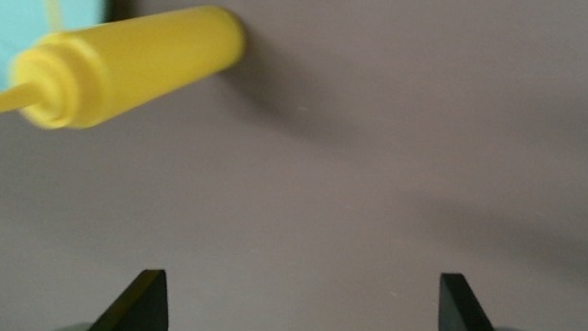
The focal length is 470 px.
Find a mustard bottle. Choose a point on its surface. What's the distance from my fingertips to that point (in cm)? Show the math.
Where the fingertips would meet: at (307, 282), depth ≈ 16.4 cm
Mustard bottle: at (120, 79), depth ≈ 22.4 cm
Ahead = object depth − fingertip depth = 22.4 − 16.4 = 6.0 cm
Right of the fingertips ≈ -9.4 cm
Down from the fingertips ≈ -7.6 cm
Distance = √(ahead² + right² + down²) = √(6.0² + (-9.4)² + (-7.6)²) = 13.5 cm
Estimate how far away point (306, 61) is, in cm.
32.7
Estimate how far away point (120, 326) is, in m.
0.117
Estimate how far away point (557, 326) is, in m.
0.332
